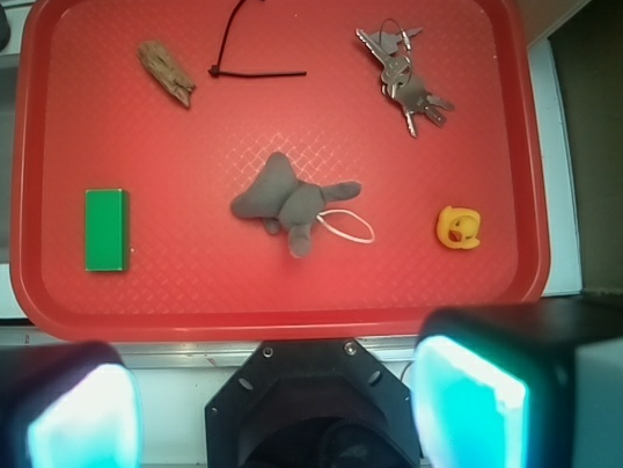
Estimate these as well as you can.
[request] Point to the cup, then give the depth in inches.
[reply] No cup in view, so I can't say.
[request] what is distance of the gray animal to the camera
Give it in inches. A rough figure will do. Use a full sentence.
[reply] The distance from the camera to the gray animal comes out to 11 in.
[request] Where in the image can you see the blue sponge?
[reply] I can't answer that: there isn't a blue sponge in the photo.
